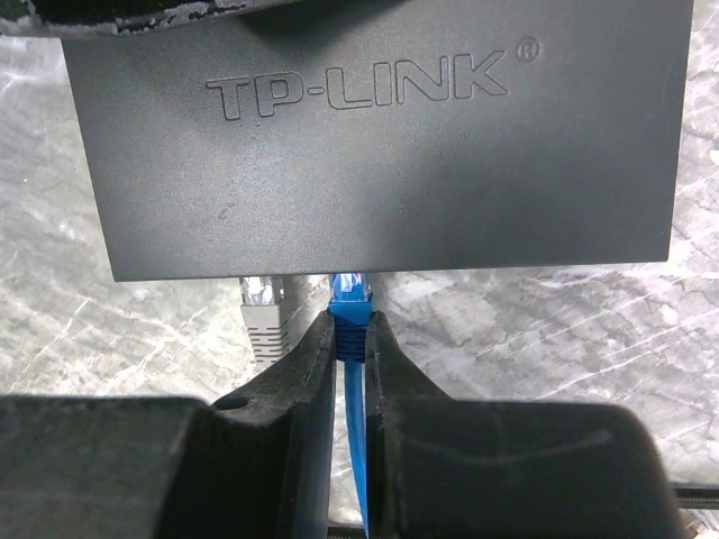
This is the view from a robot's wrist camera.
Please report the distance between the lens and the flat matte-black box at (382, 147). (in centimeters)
Depth: 11.5 cm.
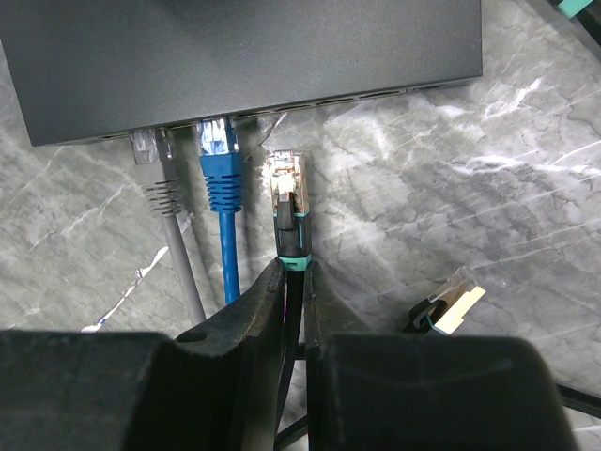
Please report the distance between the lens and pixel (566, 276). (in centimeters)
Depth: 12.9 cm.
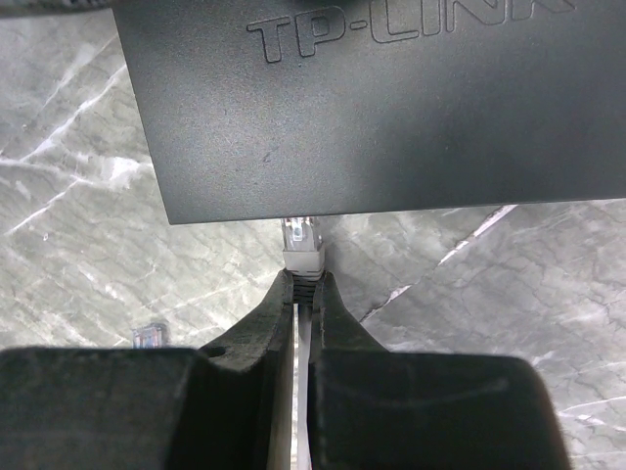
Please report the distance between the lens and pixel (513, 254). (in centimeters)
Depth: 13.0 cm.
